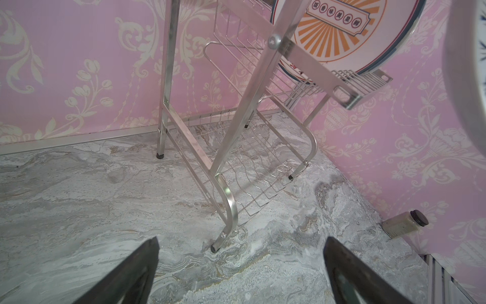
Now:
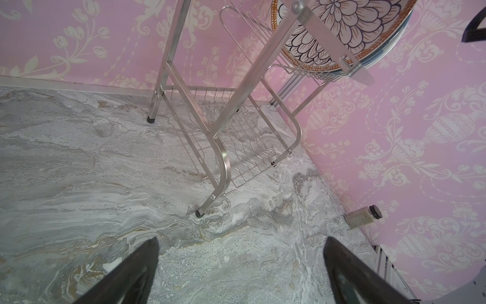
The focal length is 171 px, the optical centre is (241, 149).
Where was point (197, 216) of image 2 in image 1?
[213, 251]
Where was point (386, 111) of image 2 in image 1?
[414, 100]
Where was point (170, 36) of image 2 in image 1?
[163, 79]
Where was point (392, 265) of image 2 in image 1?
[452, 278]
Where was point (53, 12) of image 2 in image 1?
[60, 79]
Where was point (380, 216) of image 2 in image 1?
[425, 223]
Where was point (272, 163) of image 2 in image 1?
[289, 177]
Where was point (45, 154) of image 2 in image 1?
[65, 211]
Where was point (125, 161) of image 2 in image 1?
[138, 204]
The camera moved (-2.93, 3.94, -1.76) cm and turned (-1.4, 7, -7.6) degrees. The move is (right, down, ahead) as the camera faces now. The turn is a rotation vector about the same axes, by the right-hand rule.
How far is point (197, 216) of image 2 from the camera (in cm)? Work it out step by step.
Match in image 1: (213, 251)
Lens distortion: small, but non-square pixels can throw off triangulation
Depth by eye ≈ 33.3 cm
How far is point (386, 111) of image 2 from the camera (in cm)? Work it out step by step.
Match in image 1: (414, 100)
Lens distortion: small
Without the rotation = (414, 100) rotated by (1.4, -7, 7.6) degrees = (381, 121)
Shift in y = 121 - 111 = 10 px
Pixels from centre = 121 - 149 = -28 px
Depth = (focal length × move down - pixels from centre × move ahead) / shift = (171 × 3.94 - (-28) × (-1.76)) / 10 = (673.74 - 49.28) / 10 = 624.46 / 10 = 62.4 cm
